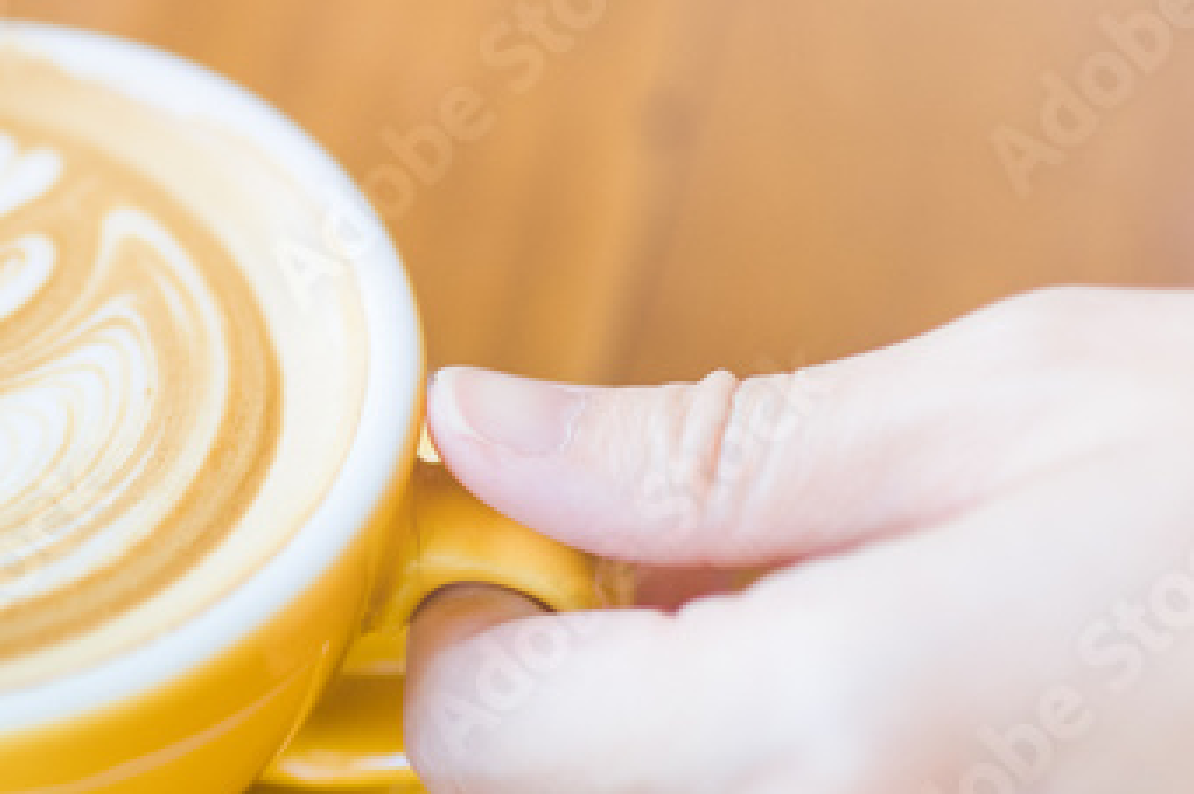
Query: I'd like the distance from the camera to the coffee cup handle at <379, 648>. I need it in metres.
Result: Approx. 0.299 m
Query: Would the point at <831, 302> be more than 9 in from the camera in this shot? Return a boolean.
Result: True
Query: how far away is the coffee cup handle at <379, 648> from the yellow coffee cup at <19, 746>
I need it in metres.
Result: Approx. 0.054 m
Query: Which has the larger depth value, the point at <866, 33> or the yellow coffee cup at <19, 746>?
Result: The point at <866, 33>
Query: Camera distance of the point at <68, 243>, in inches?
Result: Approx. 12.4 in
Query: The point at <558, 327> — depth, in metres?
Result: Approx. 0.357 m
